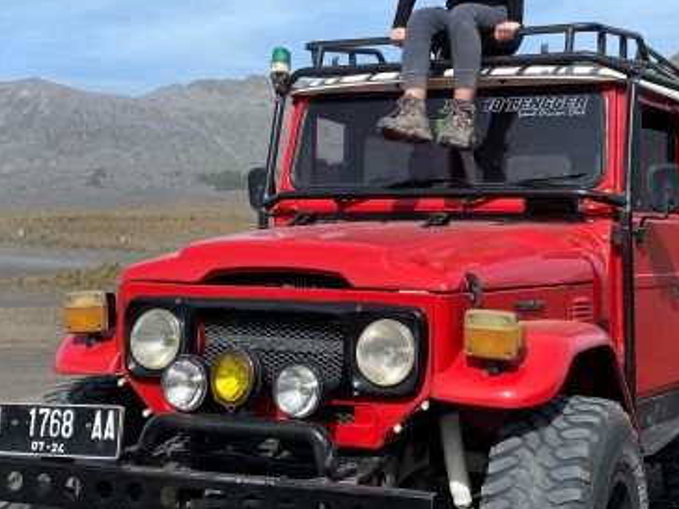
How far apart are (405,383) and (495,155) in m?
1.74

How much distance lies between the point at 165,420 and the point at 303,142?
213 centimetres

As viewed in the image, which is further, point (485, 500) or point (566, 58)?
point (566, 58)

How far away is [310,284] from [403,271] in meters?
0.41

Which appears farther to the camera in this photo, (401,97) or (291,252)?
(401,97)

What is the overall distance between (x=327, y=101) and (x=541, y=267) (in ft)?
6.10

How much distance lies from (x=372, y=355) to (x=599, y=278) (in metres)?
1.44

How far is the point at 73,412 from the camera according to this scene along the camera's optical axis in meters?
4.83

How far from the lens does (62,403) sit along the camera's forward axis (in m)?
4.97

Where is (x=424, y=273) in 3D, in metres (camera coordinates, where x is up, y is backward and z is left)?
(-0.07, -4.50, -0.31)

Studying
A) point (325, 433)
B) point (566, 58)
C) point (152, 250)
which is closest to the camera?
point (325, 433)

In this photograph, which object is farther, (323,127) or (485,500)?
(323,127)

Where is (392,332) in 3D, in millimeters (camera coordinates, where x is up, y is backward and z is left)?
(-281, -4504, -196)

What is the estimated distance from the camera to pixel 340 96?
21.0ft

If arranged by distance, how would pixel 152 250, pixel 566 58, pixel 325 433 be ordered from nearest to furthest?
pixel 325 433
pixel 566 58
pixel 152 250

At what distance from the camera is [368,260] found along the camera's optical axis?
457 cm

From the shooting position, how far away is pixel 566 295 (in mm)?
5213

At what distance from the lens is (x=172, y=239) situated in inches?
2353

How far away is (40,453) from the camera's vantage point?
492 centimetres

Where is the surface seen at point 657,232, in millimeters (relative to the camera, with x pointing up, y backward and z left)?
(111, -6200, -1625)

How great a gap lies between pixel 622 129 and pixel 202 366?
2.34m

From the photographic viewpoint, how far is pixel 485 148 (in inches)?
232

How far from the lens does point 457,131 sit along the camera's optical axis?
560 centimetres
